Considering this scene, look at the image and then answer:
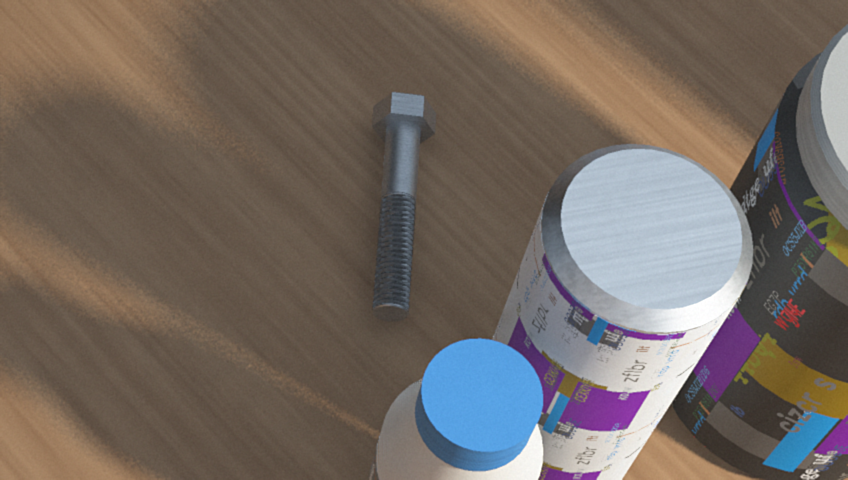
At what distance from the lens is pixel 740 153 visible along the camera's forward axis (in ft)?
1.889

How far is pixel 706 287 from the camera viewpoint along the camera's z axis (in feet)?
1.279

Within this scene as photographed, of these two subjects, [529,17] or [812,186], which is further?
[529,17]

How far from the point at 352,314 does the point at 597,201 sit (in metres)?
0.146

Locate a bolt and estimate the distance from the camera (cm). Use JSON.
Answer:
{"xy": [398, 197], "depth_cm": 53.2}

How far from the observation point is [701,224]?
39.8 centimetres

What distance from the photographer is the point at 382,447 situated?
1.383ft

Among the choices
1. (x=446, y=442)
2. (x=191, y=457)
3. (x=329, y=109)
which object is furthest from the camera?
(x=329, y=109)

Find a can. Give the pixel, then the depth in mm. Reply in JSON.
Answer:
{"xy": [622, 299], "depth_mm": 385}

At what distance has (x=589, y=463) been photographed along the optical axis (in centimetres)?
45.9

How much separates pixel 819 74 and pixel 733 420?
0.124 m

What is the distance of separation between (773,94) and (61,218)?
256mm

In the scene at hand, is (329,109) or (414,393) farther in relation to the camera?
(329,109)

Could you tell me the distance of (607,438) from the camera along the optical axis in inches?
17.46

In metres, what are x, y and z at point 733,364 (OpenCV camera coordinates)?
(0.089, 0.036, 0.472)

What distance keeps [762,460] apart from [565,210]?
144mm

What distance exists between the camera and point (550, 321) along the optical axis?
0.405m

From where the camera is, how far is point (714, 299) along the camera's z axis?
38.9 centimetres

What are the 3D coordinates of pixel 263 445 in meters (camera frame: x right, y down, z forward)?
(-0.049, 0.063, 0.498)
